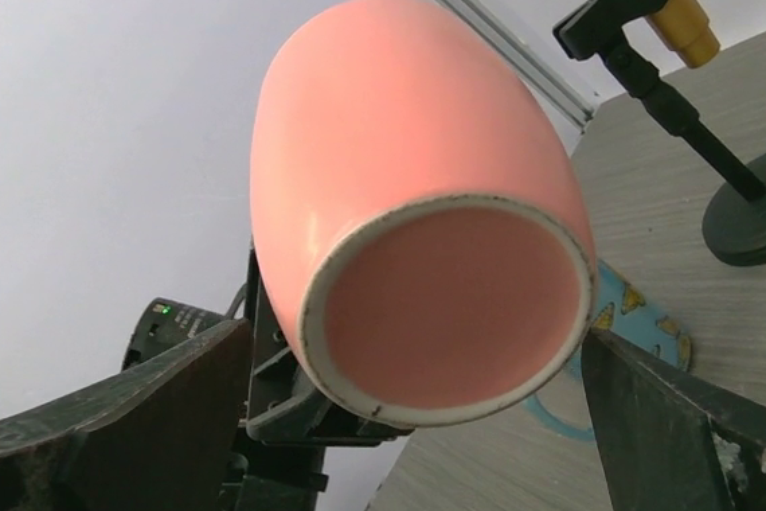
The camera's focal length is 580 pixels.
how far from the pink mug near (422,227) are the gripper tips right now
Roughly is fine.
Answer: About 2 inches straight-line.
